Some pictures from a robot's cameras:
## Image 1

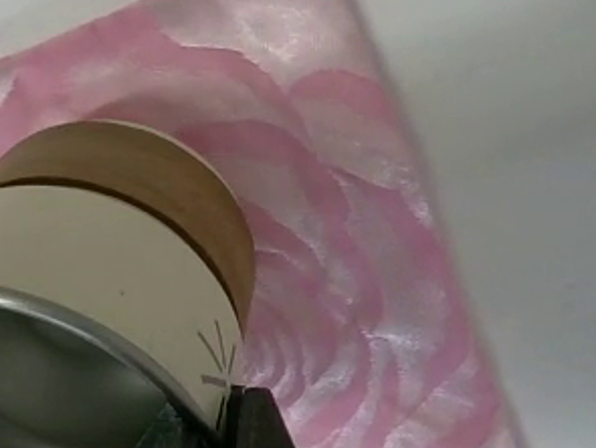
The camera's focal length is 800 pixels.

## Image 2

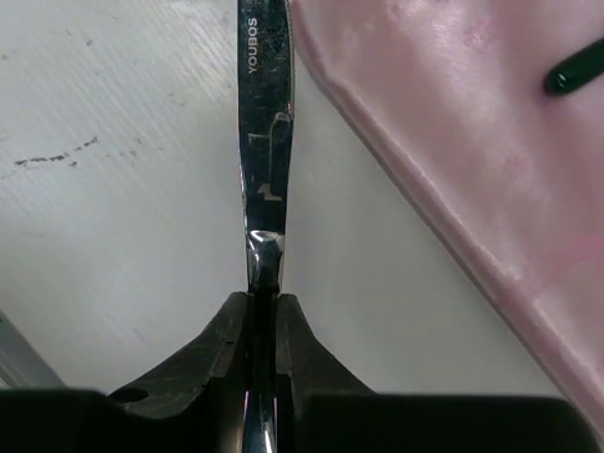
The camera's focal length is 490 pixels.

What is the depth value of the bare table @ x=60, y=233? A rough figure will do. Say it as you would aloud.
twenty-three centimetres
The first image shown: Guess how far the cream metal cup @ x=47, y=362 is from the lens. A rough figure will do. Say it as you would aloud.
sixteen centimetres
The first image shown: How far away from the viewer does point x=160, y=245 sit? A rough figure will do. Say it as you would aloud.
fourteen centimetres
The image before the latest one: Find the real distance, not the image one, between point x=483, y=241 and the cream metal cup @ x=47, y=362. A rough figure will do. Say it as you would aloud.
eleven centimetres
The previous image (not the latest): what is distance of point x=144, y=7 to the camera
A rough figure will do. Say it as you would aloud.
twenty centimetres
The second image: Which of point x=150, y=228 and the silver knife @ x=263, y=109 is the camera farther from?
point x=150, y=228
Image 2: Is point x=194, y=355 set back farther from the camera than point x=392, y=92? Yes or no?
no
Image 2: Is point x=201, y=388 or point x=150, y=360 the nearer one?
point x=201, y=388
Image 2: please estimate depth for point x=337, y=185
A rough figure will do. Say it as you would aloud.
twenty-three centimetres
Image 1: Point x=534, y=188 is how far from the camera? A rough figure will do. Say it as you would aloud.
nineteen centimetres
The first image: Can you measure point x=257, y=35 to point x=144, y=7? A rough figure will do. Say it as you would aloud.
three centimetres
